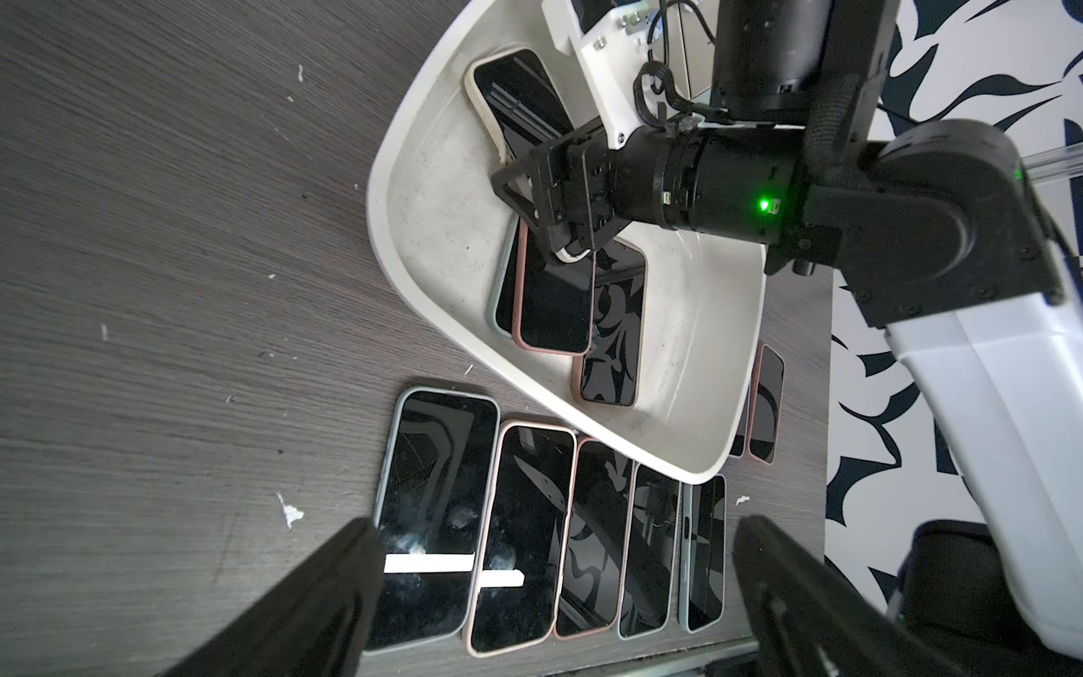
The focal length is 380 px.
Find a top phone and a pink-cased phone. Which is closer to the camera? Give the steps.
Top phone: at (437, 461), depth ≈ 26.2 cm
Pink-cased phone: at (509, 424), depth ≈ 29.6 cm
Compare the depths: 26.2 < 29.6
Answer: top phone
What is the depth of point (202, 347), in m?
0.20
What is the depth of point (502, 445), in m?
0.29
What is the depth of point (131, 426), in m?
0.18
